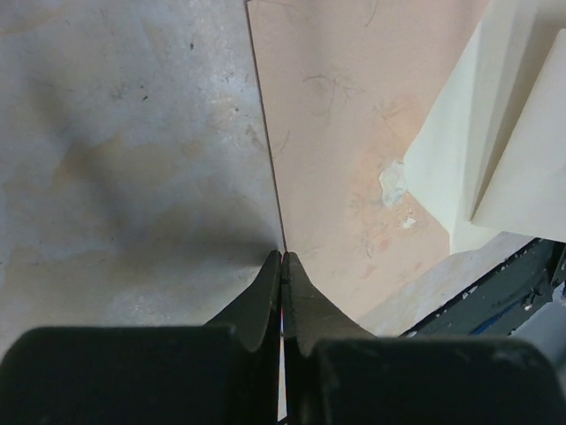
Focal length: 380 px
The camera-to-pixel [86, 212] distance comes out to 0.10m.
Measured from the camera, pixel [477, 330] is 0.32m away.
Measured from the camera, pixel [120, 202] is 0.11m away.
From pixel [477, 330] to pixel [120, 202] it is 0.32m.
